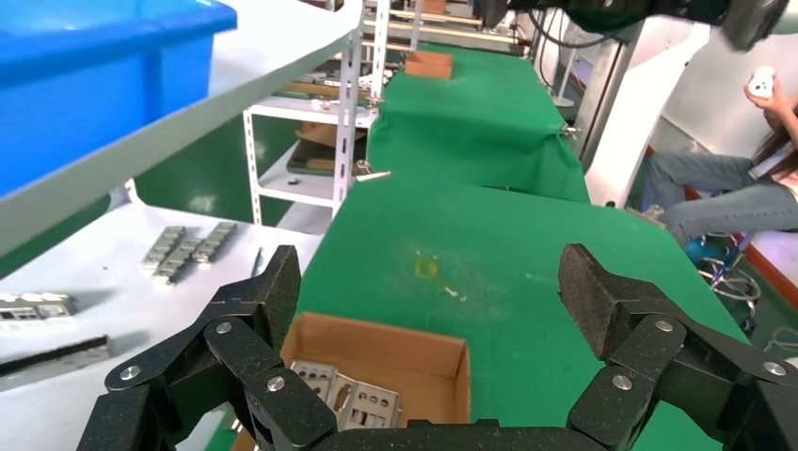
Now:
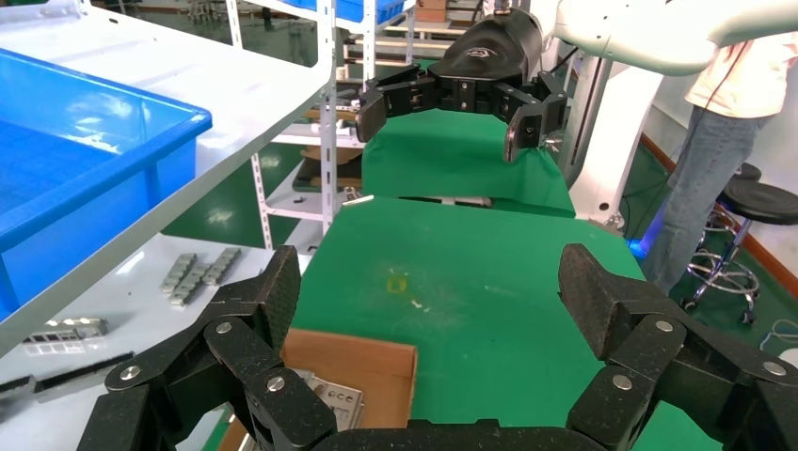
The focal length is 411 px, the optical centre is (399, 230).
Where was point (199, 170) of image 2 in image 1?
[213, 87]
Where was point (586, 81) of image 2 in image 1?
[600, 76]
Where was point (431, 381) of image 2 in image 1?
[479, 383]
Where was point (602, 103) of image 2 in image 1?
[618, 96]
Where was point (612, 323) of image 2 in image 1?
on the gripper
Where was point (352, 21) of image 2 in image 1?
out of view
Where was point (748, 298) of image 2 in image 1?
[750, 304]
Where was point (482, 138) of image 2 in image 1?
[499, 122]
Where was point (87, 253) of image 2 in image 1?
[48, 172]
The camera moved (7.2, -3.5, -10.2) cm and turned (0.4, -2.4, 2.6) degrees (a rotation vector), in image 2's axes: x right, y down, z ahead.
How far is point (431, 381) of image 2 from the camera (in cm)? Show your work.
In image 1: (479, 383)
Lens distortion: small
Corrected for the turn = (479, 383) rotated by (-0.4, 2.4, -2.6) degrees = (504, 384)
Parallax in x = 504 - 431 = 73 px
Pixels from centre = 504 - 399 = 105 px
Depth = (focal length * move right - pixels from centre * move ahead) / parallax = (411 * 7.2 - 105 * (-10.2)) / 73 = (2959.2 - (-1071)) / 73 = 4030.2 / 73 = 55.2 cm
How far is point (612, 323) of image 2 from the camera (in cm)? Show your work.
In image 1: it moves with the camera, so can't triangulate
Depth ≈ 12.3 cm
